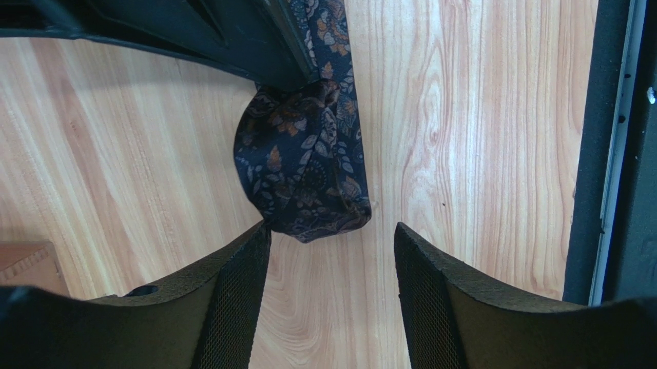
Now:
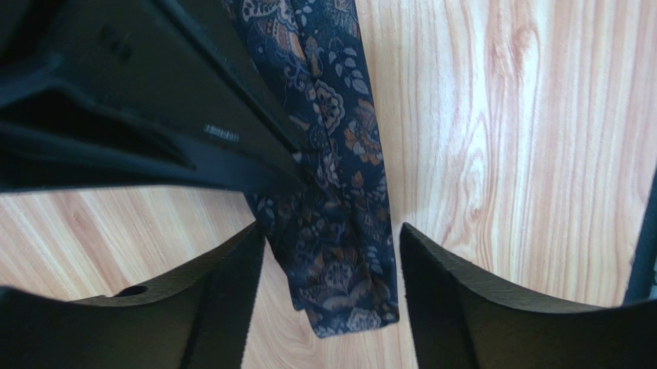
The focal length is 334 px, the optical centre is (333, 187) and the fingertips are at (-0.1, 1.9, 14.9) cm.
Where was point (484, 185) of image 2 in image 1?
[440, 109]
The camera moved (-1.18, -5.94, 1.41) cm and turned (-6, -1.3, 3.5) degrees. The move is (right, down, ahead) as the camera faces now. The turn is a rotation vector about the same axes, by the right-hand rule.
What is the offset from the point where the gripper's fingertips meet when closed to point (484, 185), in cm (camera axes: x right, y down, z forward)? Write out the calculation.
In image 1: (440, 109)
Lens distortion: small
Corrected for the turn = (440, 109) rotated by (6, 1.3, -3.5) degrees = (446, 63)
Parallax in y = 63 - 185 = -122 px
Pixels from centre = 63 - 187 = -124 px
Depth = (focal length · move down - pixels from centre · move ahead) / parallax = (334 · (-5.94) - (-124) · 1.41) / (-122) = (-1983.96 - (-174.84)) / (-122) = -1809.12 / (-122) = 14.8 cm
Right of the camera = (x - centre x) · depth / focal length = (484 - 333) · 14.8 / 334 = 6.7 cm
Down from the camera = (y - centre y) · depth / focal length = (185 - 187) · 14.8 / 334 = -0.1 cm
Offset = (right, down, depth) - fingertips = (6.7, -0.1, 14.8) - (-0.1, 1.9, 14.9) = (6.8, -2.0, -0.1) cm
Is that point where the fingertips would close? no
